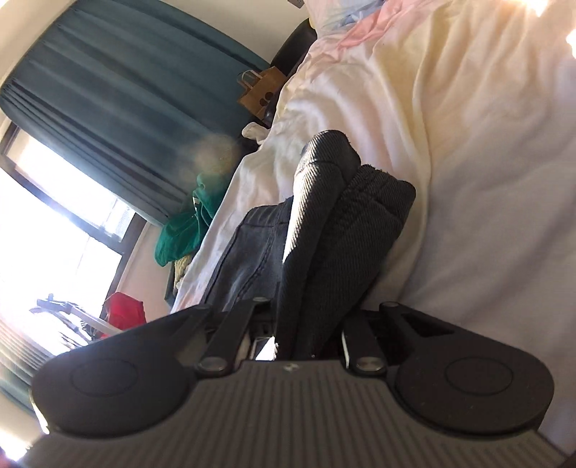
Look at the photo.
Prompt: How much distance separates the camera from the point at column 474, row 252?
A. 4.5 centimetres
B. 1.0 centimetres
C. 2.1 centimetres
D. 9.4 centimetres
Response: D

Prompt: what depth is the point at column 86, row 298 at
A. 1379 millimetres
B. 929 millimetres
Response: A

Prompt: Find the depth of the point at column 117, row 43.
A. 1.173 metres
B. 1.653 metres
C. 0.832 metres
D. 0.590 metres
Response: A

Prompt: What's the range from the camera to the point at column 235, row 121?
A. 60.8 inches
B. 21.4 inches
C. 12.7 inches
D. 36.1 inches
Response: A

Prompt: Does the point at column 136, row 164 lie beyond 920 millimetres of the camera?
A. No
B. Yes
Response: B

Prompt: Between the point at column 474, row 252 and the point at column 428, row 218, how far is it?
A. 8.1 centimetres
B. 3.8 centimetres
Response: B

